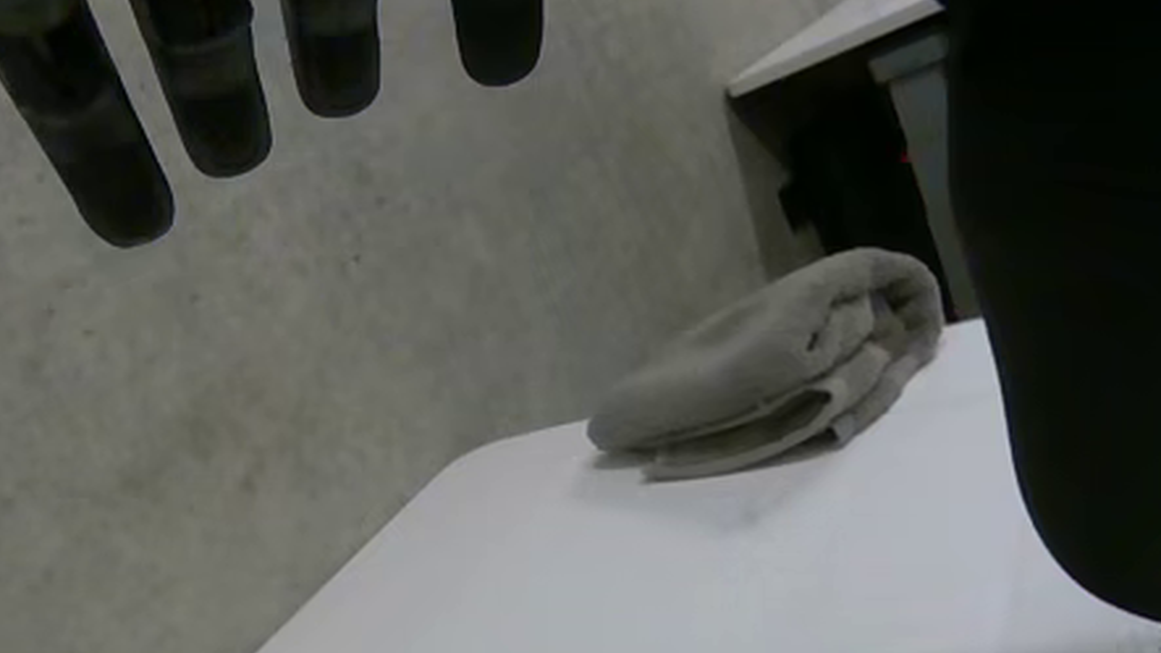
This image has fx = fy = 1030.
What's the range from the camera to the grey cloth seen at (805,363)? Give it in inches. 23.9
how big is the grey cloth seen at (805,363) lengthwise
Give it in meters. 0.230
